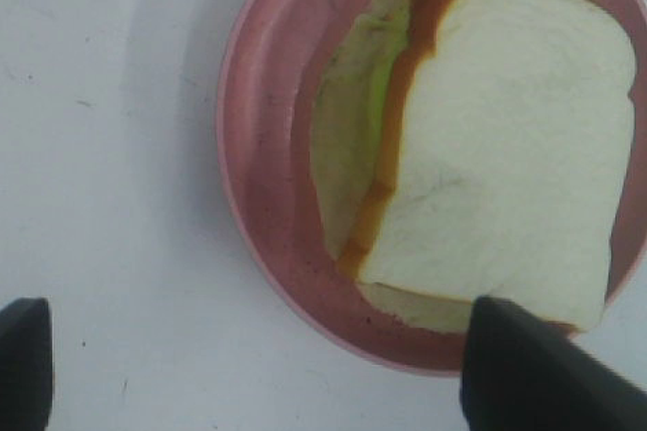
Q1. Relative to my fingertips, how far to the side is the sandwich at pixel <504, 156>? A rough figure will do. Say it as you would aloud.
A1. right by ten centimetres

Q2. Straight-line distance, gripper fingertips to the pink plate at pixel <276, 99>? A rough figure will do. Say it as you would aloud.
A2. eighteen centimetres

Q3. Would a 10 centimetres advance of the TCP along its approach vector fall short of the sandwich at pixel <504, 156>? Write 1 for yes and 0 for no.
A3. 1

